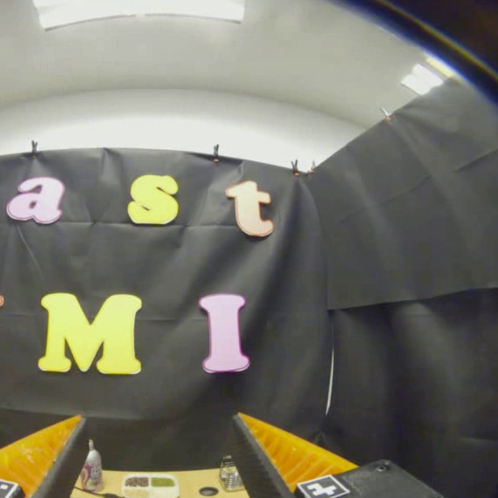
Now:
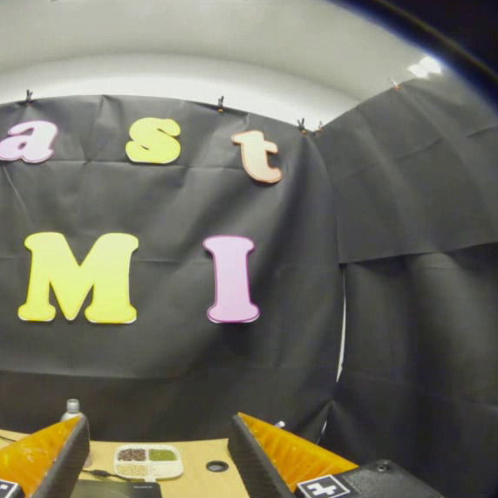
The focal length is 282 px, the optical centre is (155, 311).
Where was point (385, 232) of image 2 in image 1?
[368, 280]
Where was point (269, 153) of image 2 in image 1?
[262, 205]
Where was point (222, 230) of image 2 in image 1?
[217, 287]
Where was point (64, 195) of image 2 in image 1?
[74, 257]
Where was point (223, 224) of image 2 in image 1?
[218, 281]
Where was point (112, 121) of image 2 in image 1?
[114, 179]
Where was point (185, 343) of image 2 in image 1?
[183, 389]
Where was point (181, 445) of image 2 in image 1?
[179, 474]
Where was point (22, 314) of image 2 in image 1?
[41, 365]
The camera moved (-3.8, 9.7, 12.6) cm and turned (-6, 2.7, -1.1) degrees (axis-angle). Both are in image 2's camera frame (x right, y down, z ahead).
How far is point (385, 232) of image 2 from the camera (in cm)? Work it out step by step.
Match in image 1: (368, 280)
Lens distortion: too large to triangulate
Estimated depth ≈ 61.7 cm
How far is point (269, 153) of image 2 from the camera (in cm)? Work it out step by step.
Match in image 1: (262, 205)
Lens distortion: too large to triangulate
Estimated depth ≈ 86.0 cm
